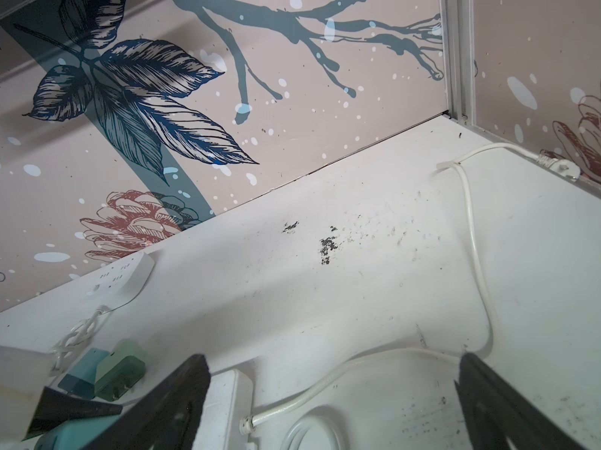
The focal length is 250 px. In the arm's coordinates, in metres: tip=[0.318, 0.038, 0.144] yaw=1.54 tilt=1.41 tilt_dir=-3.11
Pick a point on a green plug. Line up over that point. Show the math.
Green plug: at (122, 368)
Where the gripper would land: below the image
Offset right in the image ≈ -0.285 m
Offset up in the image ≈ 0.088 m
Image right, in the arm's axes = (cos(yaw), sin(yaw)) = (cos(1.54), sin(1.54)) = (0.031, 1.000)
Image up, in the arm's axes = (-sin(yaw), cos(yaw)) = (-1.000, 0.031)
Move = offset right · image right + offset up · image up = -0.285 · (0.031, 1.000) + 0.088 · (-1.000, 0.031) = (-0.097, -0.282) m
Target = tip + move = (0.318, 0.038) + (-0.097, -0.282) = (0.221, -0.244) m
Length of the move = √((-0.097)² + (-0.282)²) = 0.298 m
Already lined up (within 0.02 m)? 0.298 ≥ 0.02, so no
